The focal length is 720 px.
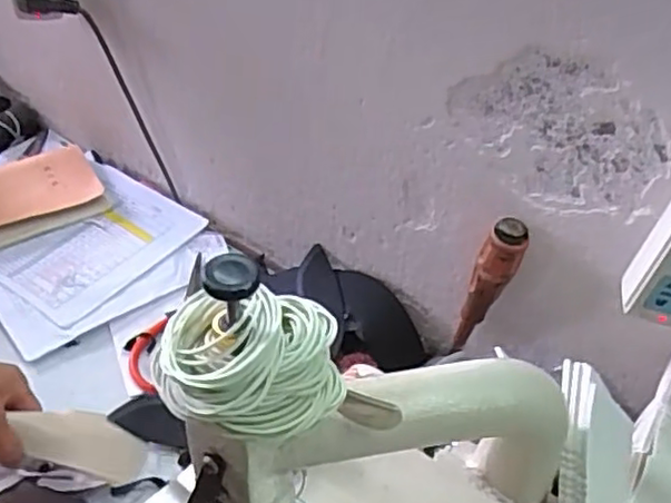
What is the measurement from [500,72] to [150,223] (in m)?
0.47

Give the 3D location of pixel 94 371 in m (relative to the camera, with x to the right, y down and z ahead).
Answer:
(-0.237, 0.117, 0.699)

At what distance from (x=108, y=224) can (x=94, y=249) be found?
4.0 cm

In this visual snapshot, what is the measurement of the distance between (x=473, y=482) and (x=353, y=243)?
301 mm

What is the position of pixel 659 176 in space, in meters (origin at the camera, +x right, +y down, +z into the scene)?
(0.215, -0.050, 0.480)

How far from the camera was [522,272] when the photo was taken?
59.8cm

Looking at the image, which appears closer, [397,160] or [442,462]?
[442,462]

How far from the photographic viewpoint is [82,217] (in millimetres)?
825

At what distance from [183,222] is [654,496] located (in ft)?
1.83

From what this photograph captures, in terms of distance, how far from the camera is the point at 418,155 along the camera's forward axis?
1.960ft

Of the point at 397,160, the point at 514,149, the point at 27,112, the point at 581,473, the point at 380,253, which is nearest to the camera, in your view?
the point at 581,473

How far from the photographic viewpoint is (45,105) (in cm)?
95.1

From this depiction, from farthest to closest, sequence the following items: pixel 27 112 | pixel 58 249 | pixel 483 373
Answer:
pixel 27 112 → pixel 58 249 → pixel 483 373

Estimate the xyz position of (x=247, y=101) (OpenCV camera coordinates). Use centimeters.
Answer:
(-8.8, -15.0, 71.7)

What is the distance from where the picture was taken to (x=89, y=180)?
0.85 m

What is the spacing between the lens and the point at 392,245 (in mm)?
681

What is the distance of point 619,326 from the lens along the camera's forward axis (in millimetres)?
571

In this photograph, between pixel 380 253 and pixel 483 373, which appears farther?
pixel 380 253

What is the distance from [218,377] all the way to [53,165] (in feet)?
2.19

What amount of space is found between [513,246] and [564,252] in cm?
4.3

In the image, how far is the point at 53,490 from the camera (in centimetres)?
60.6

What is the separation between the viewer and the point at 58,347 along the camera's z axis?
711mm

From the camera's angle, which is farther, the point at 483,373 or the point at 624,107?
the point at 624,107
